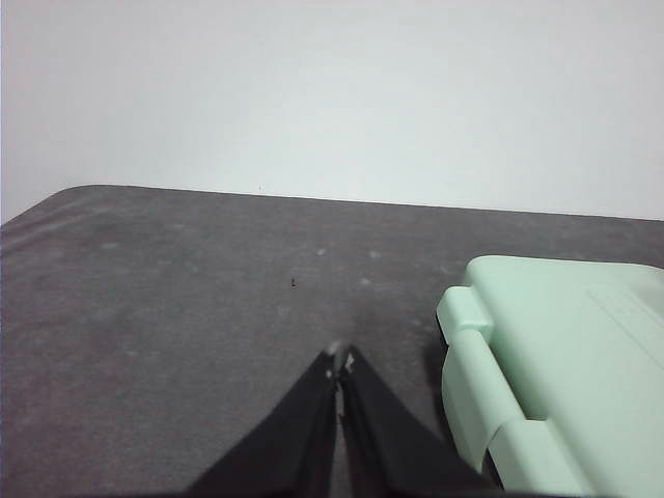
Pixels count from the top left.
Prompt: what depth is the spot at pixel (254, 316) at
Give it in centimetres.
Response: Roughly 41.7 cm from the viewpoint.

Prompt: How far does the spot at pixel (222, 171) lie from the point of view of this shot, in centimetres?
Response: About 71.0 cm.

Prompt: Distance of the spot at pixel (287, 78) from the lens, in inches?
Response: Around 25.7 in.

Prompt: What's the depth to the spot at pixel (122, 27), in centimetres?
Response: It's 61.8 cm away.

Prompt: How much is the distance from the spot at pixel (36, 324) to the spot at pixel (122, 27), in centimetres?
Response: roughly 42.4 cm

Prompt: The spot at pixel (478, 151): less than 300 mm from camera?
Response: no

